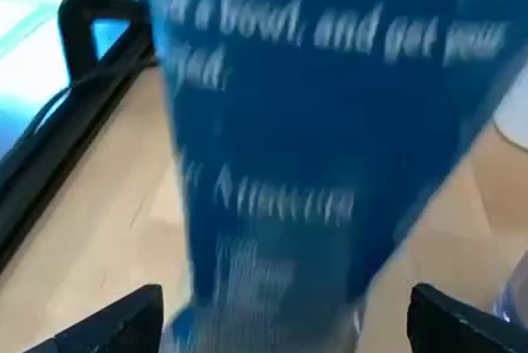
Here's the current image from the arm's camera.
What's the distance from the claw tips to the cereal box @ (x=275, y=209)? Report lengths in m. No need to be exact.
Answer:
0.03
